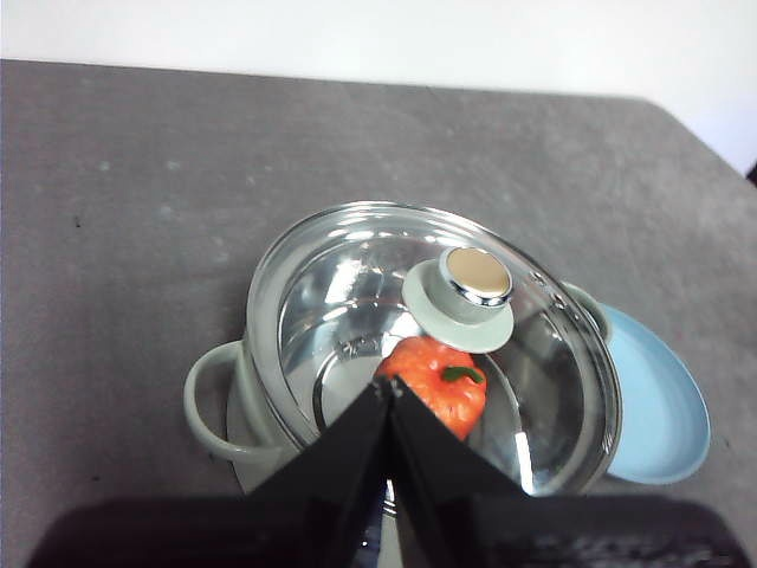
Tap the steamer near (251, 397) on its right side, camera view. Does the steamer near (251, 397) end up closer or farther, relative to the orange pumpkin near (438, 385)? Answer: farther
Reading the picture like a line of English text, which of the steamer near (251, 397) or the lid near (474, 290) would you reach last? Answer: the lid
